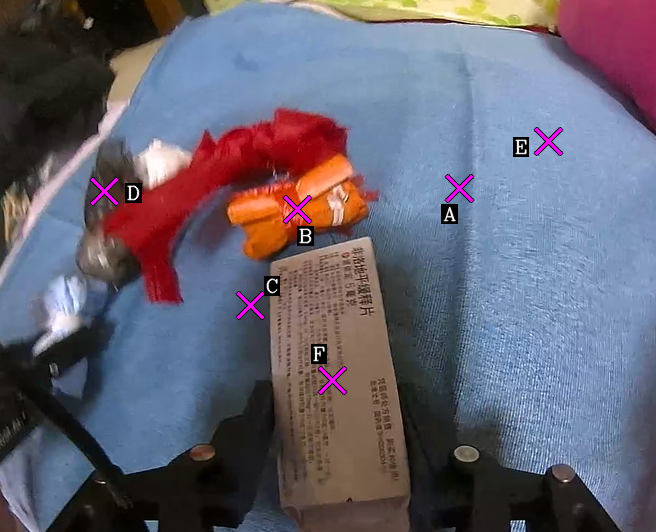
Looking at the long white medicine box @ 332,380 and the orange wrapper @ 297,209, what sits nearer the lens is the long white medicine box.
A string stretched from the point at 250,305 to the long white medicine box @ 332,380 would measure 7.6cm.
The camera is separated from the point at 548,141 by 18.2cm.
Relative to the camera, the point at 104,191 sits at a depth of 18.6cm.
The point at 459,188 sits 17.1cm from the camera.
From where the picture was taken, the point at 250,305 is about 16.4cm away.
